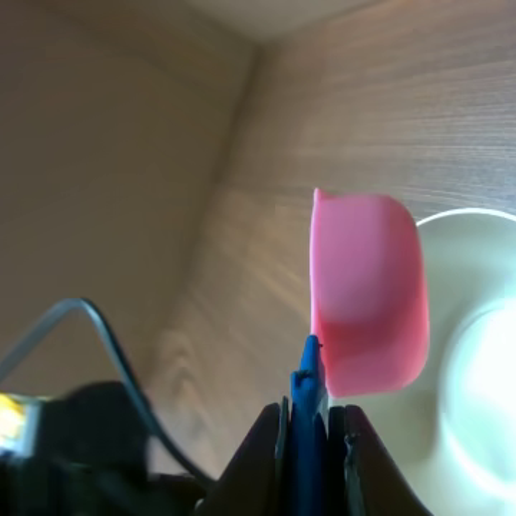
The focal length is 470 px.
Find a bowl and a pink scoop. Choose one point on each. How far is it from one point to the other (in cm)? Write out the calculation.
Bowl: pixel (510, 429), depth ~ 24.9 cm
Pink scoop: pixel (370, 317), depth ~ 13.2 cm
Gap in the image plane ~ 11.7 cm
Depth gap = 24.9 - 13.2 = 11.7 cm
Straight-line distance = sqrt(gap in the image plane**2 + depth gap**2) = sqrt(11.7**2 + 11.7**2) = 16.5 cm
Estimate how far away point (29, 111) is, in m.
0.733
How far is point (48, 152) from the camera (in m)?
0.757
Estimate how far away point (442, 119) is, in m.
0.414
